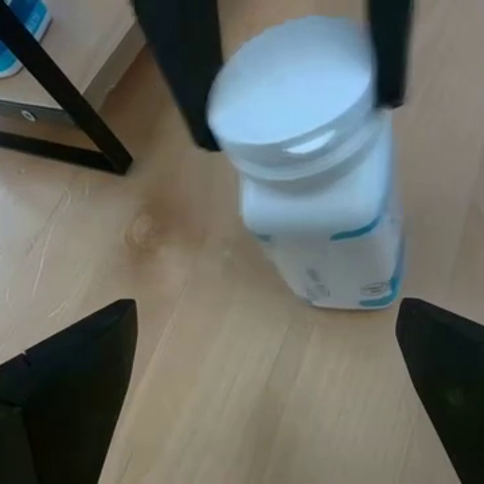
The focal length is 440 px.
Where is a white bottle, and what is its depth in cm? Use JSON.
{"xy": [303, 132], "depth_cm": 9.0}
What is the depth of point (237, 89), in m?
0.103
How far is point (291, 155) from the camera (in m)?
0.093
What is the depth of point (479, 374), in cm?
7.5
